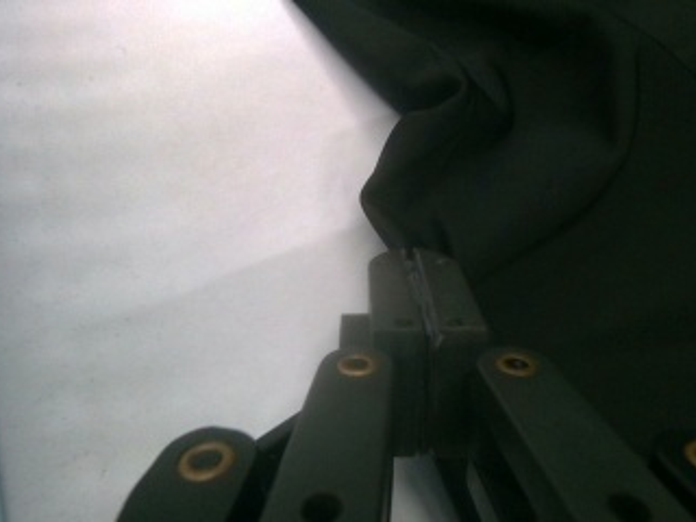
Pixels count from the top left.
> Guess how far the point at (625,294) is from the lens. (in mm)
127 millimeters
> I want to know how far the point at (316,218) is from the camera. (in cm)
13.2 centimeters
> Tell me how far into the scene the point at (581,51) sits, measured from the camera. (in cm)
17.3 centimeters
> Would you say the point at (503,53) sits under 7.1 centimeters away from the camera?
nope
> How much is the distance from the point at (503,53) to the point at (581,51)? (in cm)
3.3 centimeters
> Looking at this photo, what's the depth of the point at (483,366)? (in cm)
7.0 centimeters
